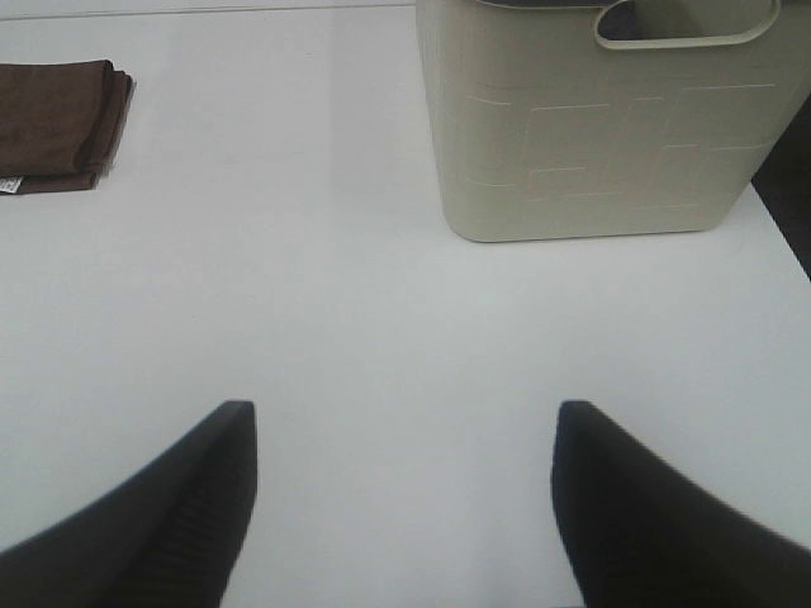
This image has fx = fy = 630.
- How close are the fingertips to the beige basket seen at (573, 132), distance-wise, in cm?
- Close to 30.7 centimetres.
